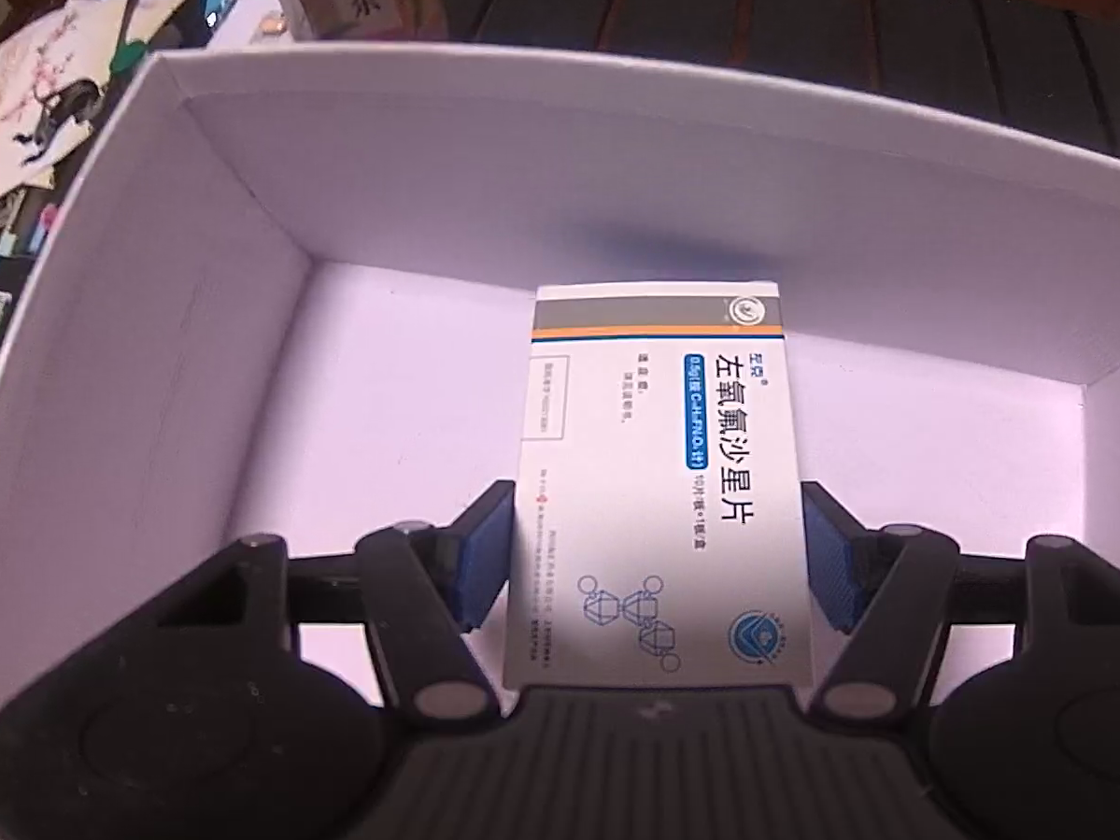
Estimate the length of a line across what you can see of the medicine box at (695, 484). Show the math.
Real size ≈ 5.5 cm
Edges: (516, 484), (799, 484)
Size in the image = 799 − 516 = 283 px
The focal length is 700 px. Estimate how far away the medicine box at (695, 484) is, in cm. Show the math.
Depth = focal length × real size ÷ size in the image = 700 × 5.5 ÷ 283 = 13.6 cm
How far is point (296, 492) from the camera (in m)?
0.20
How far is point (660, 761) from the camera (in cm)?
5.0
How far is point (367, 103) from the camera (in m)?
0.14
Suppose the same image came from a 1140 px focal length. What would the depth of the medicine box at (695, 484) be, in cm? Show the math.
Depth = focal length × real size ÷ size in the image = 1140 × 5.5 ÷ 283 = 22.2 cm
